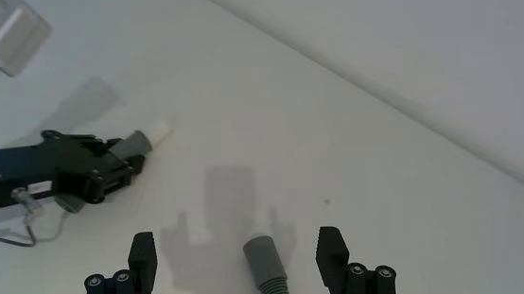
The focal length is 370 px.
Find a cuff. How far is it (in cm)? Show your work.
Pixel: (259, 255)
Endpoints: (249, 266), (278, 255)
Size in the image = sqrt((278 - 249)^2 + (266 - 255)^2) = 31 px
Real size: about 2.7 cm
Depth = focal length * real size / size in the image = 370 * 2.7 / 31 = 32.2 cm
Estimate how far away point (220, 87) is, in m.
0.443
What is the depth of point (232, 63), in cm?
46.1
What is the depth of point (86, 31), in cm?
50.0
